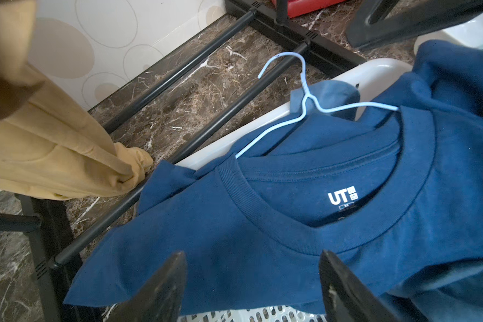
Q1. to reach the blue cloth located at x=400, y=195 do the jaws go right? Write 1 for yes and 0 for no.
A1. 1

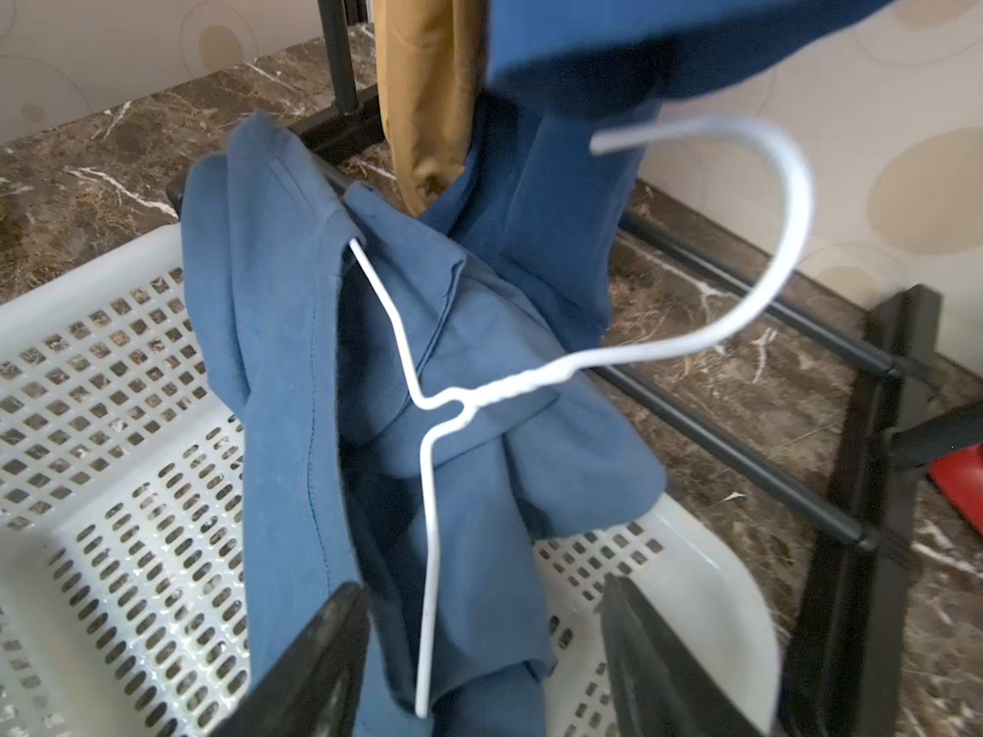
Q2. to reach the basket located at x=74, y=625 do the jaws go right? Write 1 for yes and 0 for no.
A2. 0

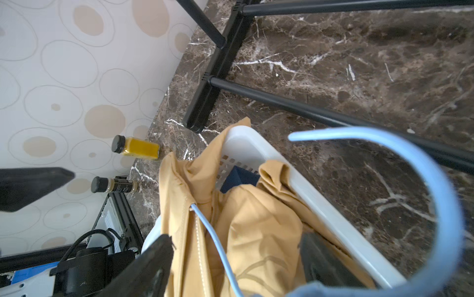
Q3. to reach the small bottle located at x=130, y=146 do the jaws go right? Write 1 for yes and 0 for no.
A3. 0

